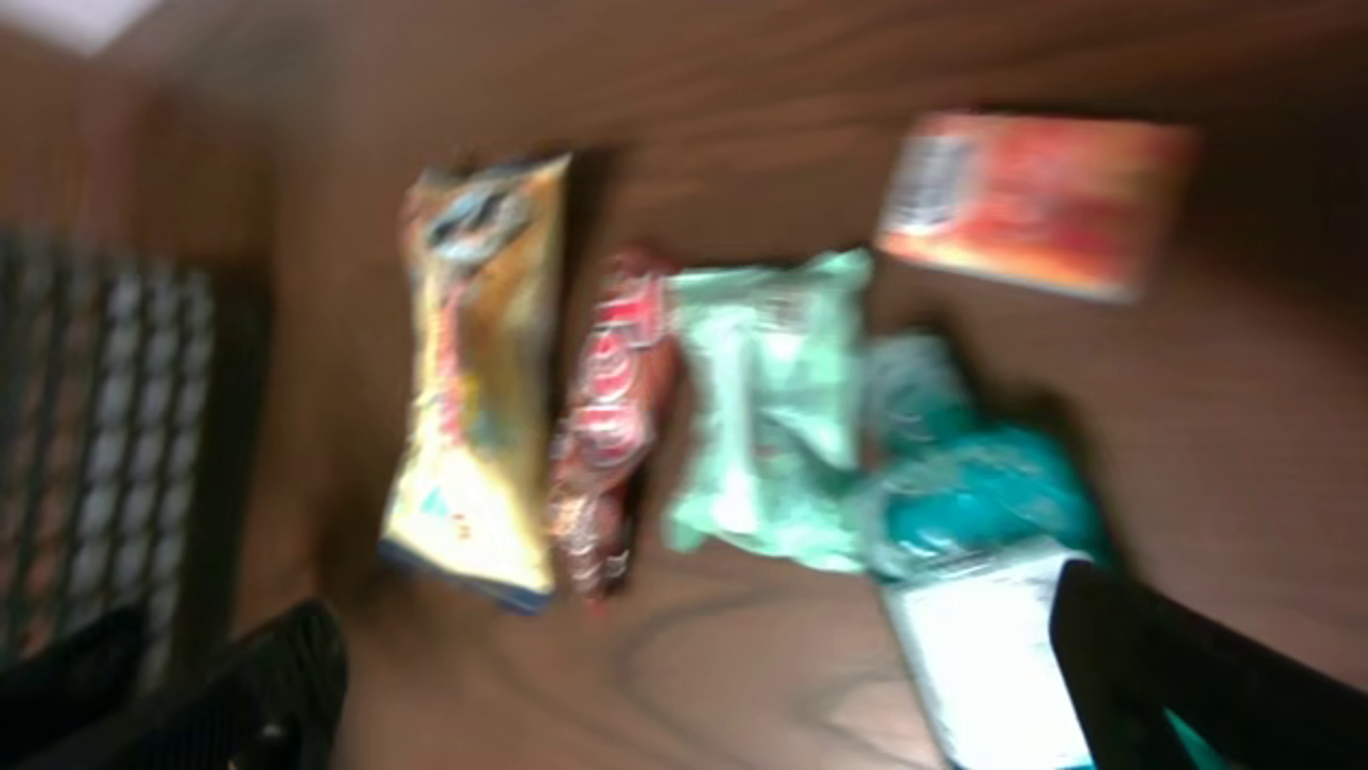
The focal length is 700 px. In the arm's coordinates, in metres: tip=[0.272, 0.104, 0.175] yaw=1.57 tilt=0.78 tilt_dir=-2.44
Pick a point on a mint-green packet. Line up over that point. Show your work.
Mint-green packet: pixel (766, 324)
Going straight down, the gripper lands at: (935, 546)
Offset right in the picture ≈ -0.060 m
Offset up in the picture ≈ 0.080 m
Picture right, in the arm's axes = (cos(yaw), sin(yaw)) = (cos(1.57), sin(1.57)) = (0.001, 1.000)
Picture up, in the arm's axes = (-sin(yaw), cos(yaw)) = (-1.000, 0.001)
Move = offset right × picture right + offset up × picture up = -0.060 × (0.001, 1.000) + 0.080 × (-1.000, 0.001) = (-0.080, -0.060) m
New position = tip + move = (0.272, 0.104) + (-0.080, -0.060) = (0.192, 0.044) m
Distance to move = √((-0.080)² + (-0.060)²) = 0.100 m
Lined up before moving (within 0.02 m)? 0.100 ≥ 0.02, so no
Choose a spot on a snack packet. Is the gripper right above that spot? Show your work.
Snack packet: pixel (482, 217)
Going straight down, the gripper lands at: (935, 546)
Offset right in the picture ≈ -0.179 m
Offset up in the picture ≈ 0.136 m
Picture right, in the arm's axes = (cos(yaw), sin(yaw)) = (cos(1.57), sin(1.57)) = (0.001, 1.000)
Picture up, in the arm's axes = (-sin(yaw), cos(yaw)) = (-1.000, 0.001)
Move = offset right × picture right + offset up × picture up = -0.179 × (0.001, 1.000) + 0.136 × (-1.000, 0.001) = (-0.136, -0.179) m
New position = tip + move = (0.272, 0.104) + (-0.136, -0.179) = (0.136, -0.075) m
Distance to move = √((-0.136)² + (-0.179)²) = 0.225 m
Lined up (within 0.02 m)? 0.225 ≥ 0.02, so no
